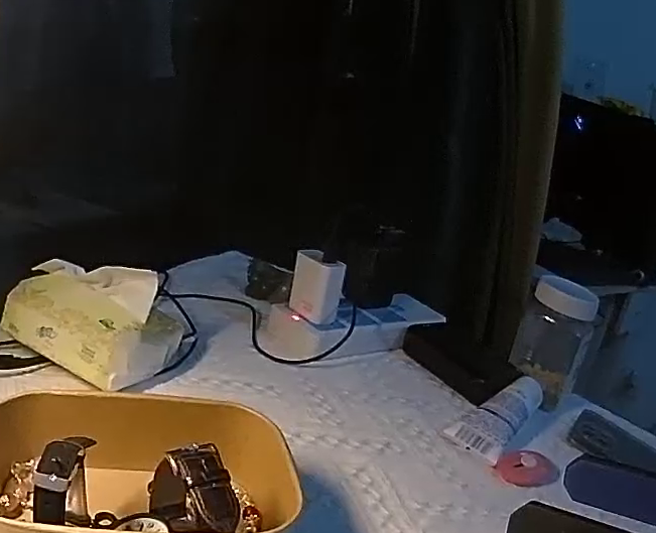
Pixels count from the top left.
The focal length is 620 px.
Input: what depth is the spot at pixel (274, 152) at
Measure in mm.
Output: Approx. 942 mm.
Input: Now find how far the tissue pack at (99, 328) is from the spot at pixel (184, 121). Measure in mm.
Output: Approx. 435 mm.
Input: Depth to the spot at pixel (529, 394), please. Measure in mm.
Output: Approx. 522 mm.
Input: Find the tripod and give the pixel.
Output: No tripod in view.
